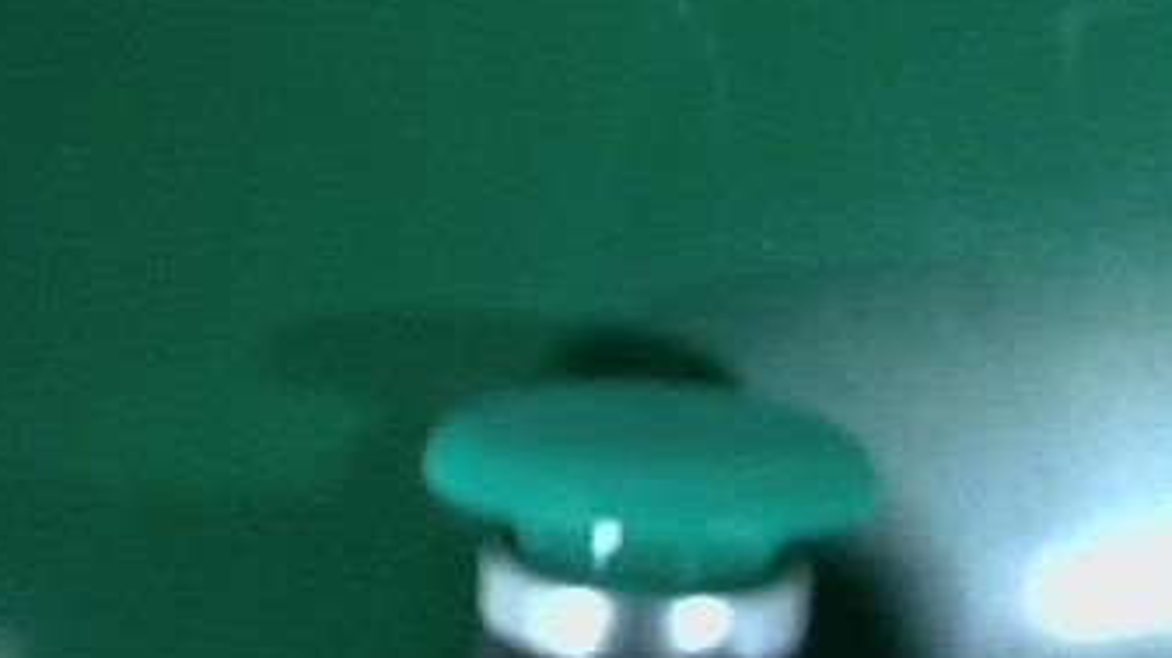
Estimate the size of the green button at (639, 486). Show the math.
Real size ~ 4.0 cm
Endpoints: (432, 486), (872, 486)
Size in pixels = 872 - 432 = 440 px
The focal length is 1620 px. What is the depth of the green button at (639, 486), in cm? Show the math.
Depth = focal length * real size / size in pixels = 1620 * 4.0 / 440 = 14.7 cm
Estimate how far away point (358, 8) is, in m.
0.15
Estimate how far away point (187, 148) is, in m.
0.15
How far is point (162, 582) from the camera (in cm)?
15.3
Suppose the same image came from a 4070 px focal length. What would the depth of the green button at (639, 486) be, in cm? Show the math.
Depth = focal length * real size / size in pixels = 4070 * 4.0 / 440 = 37.0 cm
